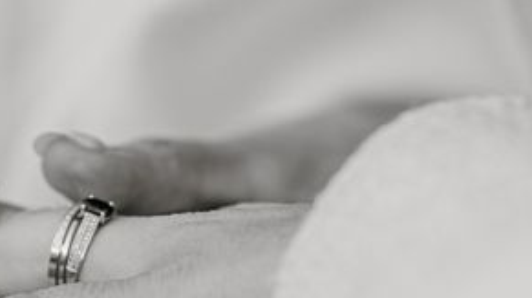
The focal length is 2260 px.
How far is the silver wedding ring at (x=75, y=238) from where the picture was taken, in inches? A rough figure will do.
19 in

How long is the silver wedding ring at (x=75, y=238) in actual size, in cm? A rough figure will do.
2 cm

